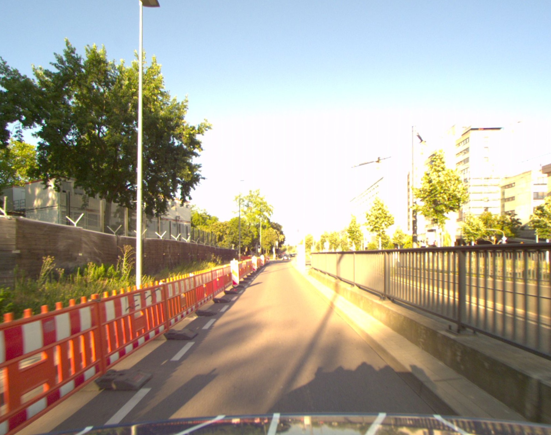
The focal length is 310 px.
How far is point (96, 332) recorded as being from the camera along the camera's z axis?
376 centimetres

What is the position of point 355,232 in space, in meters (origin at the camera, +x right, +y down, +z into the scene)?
(9.35, 1.94, 36.48)

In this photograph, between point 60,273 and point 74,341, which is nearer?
point 74,341

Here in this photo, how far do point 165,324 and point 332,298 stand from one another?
218 inches

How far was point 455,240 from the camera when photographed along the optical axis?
78.5 m

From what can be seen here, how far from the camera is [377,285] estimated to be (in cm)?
630

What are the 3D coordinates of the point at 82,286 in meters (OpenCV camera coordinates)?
(-5.51, 2.02, 8.80)

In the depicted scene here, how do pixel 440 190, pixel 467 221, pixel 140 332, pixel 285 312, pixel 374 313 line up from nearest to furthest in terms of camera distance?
pixel 140 332, pixel 374 313, pixel 285 312, pixel 440 190, pixel 467 221

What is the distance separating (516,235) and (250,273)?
2441 inches

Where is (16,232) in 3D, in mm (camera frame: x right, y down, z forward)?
(-6311, 396, 7710)

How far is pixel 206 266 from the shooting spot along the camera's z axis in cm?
2220

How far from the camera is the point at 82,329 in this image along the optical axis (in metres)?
3.45

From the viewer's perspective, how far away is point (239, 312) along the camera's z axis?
28.6 ft

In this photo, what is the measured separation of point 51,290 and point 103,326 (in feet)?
17.8

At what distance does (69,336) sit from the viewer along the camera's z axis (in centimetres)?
323

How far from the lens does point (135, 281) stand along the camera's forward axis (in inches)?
429

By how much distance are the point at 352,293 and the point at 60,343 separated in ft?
21.7

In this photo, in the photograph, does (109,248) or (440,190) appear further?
(440,190)

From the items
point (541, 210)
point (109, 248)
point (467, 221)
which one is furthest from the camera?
point (467, 221)

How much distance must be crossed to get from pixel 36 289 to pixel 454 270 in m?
9.33

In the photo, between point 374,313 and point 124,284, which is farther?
point 124,284

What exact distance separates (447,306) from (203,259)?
2383 cm

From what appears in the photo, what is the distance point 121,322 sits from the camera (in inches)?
166
